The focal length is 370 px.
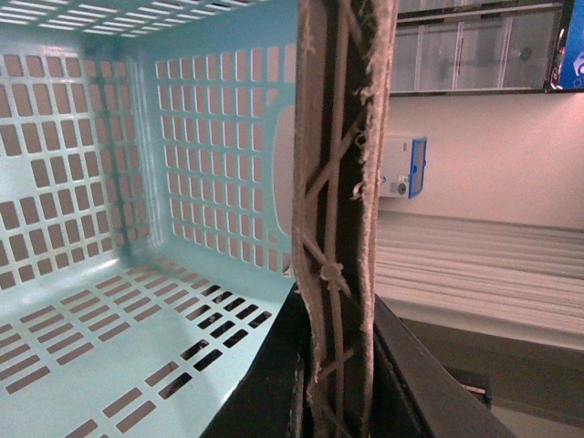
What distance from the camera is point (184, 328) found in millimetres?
283

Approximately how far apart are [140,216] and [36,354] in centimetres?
15.1

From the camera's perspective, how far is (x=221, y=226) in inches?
13.24

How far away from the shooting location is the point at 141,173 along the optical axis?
350 millimetres

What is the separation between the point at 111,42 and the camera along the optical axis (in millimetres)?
296

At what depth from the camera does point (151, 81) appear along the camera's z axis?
0.32 meters

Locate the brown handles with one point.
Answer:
(342, 182)

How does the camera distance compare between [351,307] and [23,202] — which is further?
[23,202]

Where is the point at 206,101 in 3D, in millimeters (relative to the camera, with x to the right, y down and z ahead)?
(-78, -91, 298)

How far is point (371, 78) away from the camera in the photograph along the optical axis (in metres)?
0.07

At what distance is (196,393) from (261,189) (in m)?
0.16

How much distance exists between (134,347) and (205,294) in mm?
74

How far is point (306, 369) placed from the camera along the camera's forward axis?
7.0cm

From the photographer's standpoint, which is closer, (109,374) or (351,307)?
(351,307)

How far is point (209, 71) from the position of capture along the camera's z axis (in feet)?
0.94

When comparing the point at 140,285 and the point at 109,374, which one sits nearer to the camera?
the point at 109,374

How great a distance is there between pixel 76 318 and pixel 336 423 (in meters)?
0.29

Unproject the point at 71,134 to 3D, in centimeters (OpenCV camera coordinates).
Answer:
(-19.2, -6.3, 29.4)
